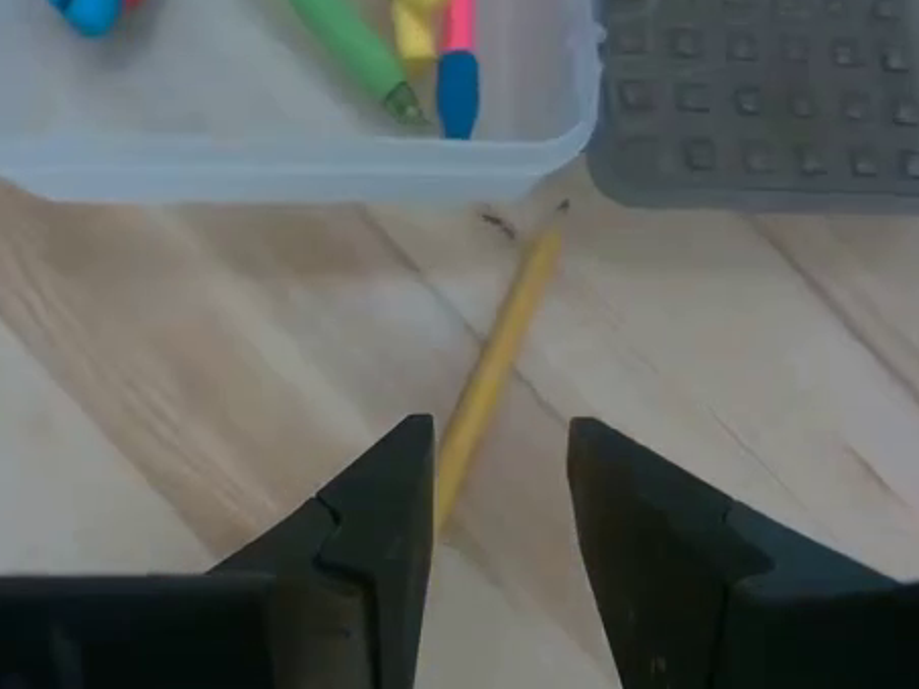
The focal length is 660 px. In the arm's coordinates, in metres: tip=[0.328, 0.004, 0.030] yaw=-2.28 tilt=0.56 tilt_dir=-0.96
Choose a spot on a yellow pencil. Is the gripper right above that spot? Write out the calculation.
Yellow pencil: pixel (484, 383)
Spot straight below the gripper: (455, 441)
Gap right in the image ≈ 0.007 m
Gap up in the image ≈ 0.014 m
Image right, in the arm's axes = (cos(yaw), sin(yaw)) = (cos(-2.28), sin(-2.28)) = (-0.651, -0.759)
Image up, in the arm's axes = (-sin(yaw), cos(yaw)) = (0.759, -0.651)
Move = gap right * image right + gap up * image up = 0.007 * (-0.651, -0.759) + 0.014 * (0.759, -0.651) = (0.006, -0.014) m
New position = tip + move = (0.328, 0.004) + (0.006, -0.014) = (0.334, -0.010) m
Length of the move = sqrt(0.006^2 + (-0.014)^2) = 0.015 m
Lined up (within 0.02 m)? 0.015 < 0.02, so yes
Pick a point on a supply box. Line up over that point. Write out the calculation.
Supply box: pixel (238, 151)
Spot straight below the gripper: (455, 441)
Gap right in the image ≈ -0.048 m
Gap up in the image ≈ 0.054 m
Image right, in the arm's axes = (cos(yaw), sin(yaw)) = (cos(-2.28), sin(-2.28)) = (-0.651, -0.759)
Image up, in the arm's axes = (-sin(yaw), cos(yaw)) = (0.759, -0.651)
Move = gap right * image right + gap up * image up = -0.048 * (-0.651, -0.759) + 0.054 * (0.759, -0.651) = (0.072, 0.001) m
New position = tip + move = (0.328, 0.004) + (0.072, 0.001) = (0.400, 0.005) m
Length of the move = sqrt(0.072^2 + 0.001^2) = 0.072 m
Lined up to begin with (within 0.02 m)? 0.072 >= 0.02, so no
